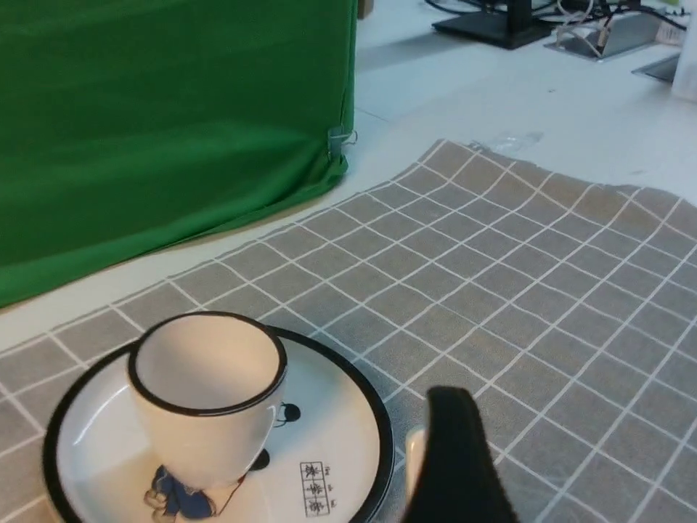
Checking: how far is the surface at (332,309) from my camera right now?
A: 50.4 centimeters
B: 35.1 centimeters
A
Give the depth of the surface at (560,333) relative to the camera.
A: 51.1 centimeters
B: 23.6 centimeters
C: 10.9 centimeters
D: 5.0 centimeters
A
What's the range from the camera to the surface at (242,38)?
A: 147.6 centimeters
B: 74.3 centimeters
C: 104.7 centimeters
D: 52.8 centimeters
D
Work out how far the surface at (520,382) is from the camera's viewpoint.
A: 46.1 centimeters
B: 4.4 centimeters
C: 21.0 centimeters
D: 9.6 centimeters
A
